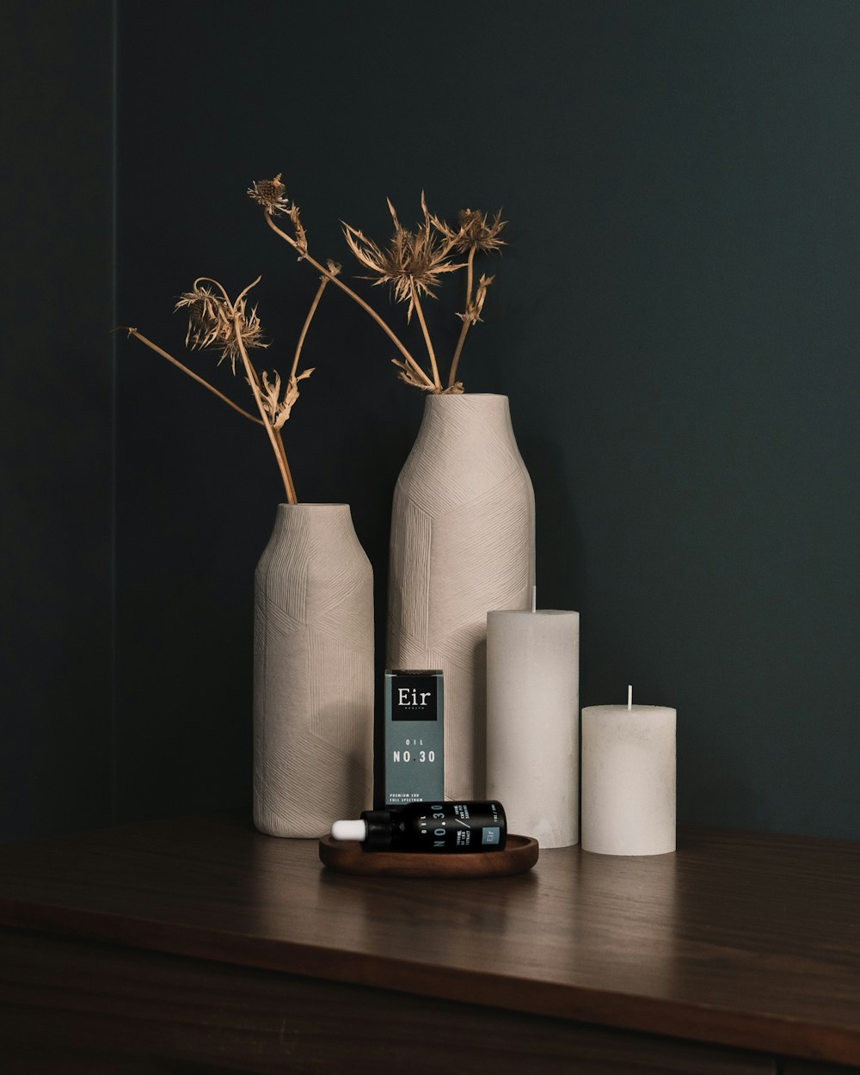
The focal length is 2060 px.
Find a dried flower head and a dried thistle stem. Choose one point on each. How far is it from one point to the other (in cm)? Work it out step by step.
Dried flower head: pixel (405, 257), depth ≈ 135.1 cm
Dried thistle stem: pixel (261, 408), depth ≈ 137.2 cm
Difference across the image ≈ 13.8 cm
Depth difference = 137.2 − 135.1 = 2.1 cm
Straight-line distance = √(difference across the image² + depth difference²) = √(13.8² + 2.1²) = 14.0 cm
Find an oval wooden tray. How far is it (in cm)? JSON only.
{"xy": [429, 863], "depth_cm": 120.4}
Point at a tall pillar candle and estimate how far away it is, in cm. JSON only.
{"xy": [534, 722], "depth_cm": 128.5}
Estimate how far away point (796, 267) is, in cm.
133.4
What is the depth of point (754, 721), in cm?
134.8
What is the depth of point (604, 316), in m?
1.403
